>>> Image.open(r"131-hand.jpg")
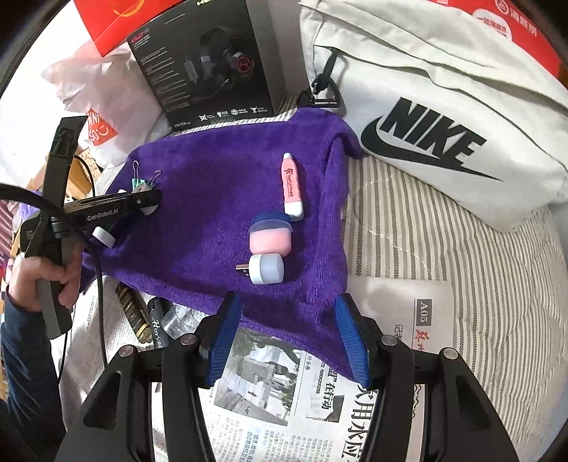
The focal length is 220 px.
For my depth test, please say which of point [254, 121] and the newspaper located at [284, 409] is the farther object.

point [254, 121]

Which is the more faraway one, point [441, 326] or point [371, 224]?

point [371, 224]

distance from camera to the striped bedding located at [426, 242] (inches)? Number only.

6.7

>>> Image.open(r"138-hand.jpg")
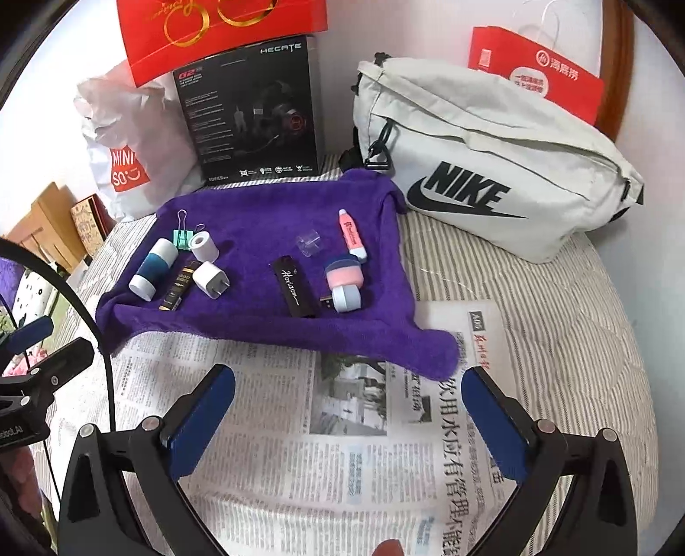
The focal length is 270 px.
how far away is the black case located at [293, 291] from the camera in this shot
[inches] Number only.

9.8

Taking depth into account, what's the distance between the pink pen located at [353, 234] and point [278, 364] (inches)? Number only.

6.3

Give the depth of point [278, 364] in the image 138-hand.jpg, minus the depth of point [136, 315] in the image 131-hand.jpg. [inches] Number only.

2.1

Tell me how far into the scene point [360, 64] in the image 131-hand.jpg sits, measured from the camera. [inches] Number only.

5.5

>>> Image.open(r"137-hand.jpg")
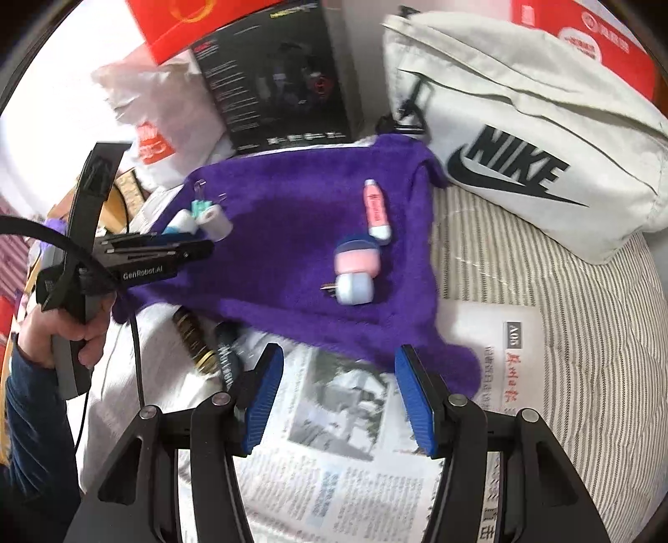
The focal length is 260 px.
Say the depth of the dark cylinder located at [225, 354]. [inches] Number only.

7.3

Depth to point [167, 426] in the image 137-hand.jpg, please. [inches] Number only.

2.4

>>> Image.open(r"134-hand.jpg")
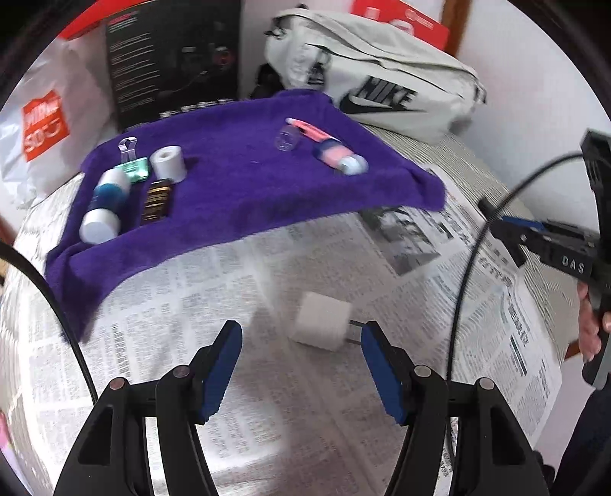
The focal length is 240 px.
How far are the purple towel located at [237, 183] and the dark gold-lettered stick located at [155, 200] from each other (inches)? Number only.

3.1

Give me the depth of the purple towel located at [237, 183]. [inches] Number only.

8.2

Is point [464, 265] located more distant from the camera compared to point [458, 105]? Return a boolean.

False

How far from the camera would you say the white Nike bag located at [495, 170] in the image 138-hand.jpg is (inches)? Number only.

9.2

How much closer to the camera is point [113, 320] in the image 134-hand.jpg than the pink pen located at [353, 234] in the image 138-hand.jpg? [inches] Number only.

6.5

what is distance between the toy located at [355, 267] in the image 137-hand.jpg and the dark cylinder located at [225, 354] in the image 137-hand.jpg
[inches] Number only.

4.9

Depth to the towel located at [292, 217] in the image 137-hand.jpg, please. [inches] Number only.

10.4

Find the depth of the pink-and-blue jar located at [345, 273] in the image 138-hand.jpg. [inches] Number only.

9.9

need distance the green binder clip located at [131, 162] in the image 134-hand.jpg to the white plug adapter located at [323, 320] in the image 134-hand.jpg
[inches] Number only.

10.0

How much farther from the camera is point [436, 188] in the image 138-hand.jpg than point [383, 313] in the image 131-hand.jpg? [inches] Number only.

5.5

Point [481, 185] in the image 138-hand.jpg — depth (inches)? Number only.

9.7

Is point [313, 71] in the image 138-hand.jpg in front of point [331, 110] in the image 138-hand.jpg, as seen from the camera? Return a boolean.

True

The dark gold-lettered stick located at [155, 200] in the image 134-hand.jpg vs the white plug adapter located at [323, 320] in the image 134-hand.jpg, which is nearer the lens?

white plug adapter

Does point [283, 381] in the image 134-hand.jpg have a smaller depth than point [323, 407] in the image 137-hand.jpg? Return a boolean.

True

